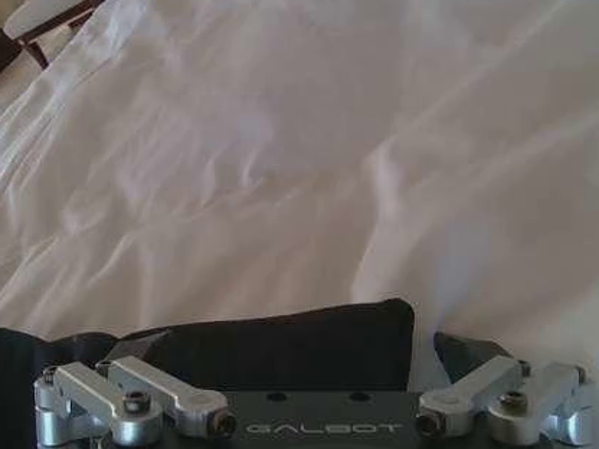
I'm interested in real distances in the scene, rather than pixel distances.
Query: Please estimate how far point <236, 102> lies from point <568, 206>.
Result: 27.2 cm
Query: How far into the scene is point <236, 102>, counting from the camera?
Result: 42.8 cm
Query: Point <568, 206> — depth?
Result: 21.7 cm
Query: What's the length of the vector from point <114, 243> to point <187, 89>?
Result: 17.0 cm
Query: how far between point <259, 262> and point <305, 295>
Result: 4.3 cm
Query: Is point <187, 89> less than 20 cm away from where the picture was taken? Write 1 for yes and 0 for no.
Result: 0
